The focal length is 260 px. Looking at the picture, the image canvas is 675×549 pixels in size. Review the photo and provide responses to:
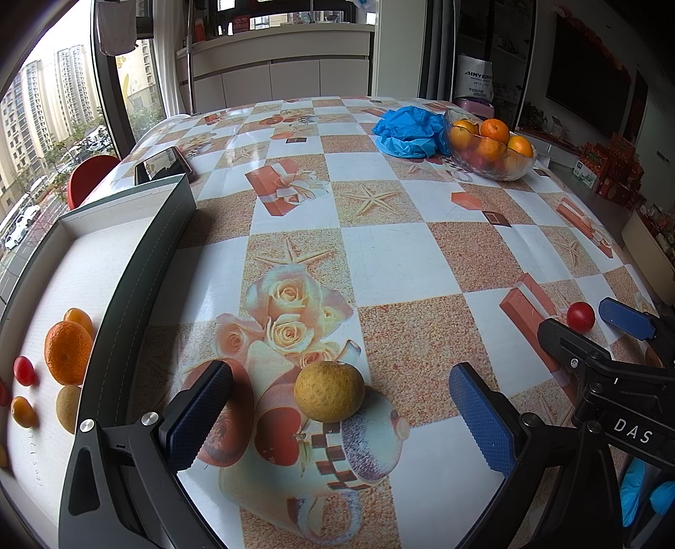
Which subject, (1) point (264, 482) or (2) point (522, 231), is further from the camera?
(2) point (522, 231)

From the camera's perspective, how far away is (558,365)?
110mm

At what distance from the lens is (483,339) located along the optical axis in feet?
0.40

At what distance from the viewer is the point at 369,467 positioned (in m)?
0.09

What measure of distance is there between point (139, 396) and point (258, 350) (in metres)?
0.07

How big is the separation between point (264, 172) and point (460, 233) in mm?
187

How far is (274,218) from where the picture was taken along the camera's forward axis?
18.3cm

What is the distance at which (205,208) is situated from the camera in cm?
19.7

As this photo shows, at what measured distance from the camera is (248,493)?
0.256ft

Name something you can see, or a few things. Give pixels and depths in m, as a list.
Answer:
- shallow grey-walled sorting tray [139, 258]: 0.117 m
- dull yellow-green round citrus [329, 391]: 0.088 m

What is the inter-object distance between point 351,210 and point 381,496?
0.18m

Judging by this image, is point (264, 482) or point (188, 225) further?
point (188, 225)

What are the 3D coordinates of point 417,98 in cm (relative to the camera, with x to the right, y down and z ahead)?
(19.6, -47.9, 50.7)

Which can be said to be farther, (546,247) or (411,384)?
(546,247)

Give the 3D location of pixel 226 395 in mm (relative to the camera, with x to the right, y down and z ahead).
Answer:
(-49, 46, 99)

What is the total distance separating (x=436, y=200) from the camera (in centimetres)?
20.3

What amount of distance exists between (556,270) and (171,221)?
0.30 meters

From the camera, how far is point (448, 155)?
0.898ft
